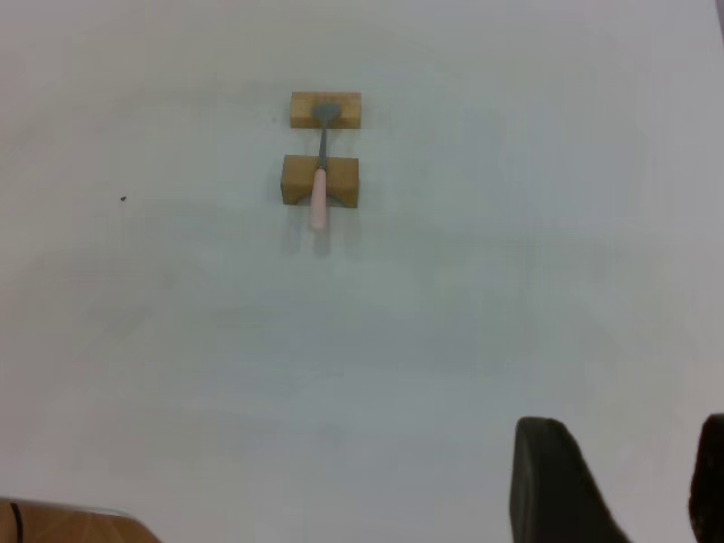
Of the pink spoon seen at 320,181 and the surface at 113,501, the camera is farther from the pink spoon seen at 320,181.
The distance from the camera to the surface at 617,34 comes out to 66.0 cm.
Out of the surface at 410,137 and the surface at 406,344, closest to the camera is the surface at 406,344.
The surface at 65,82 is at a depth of 61.9 cm.
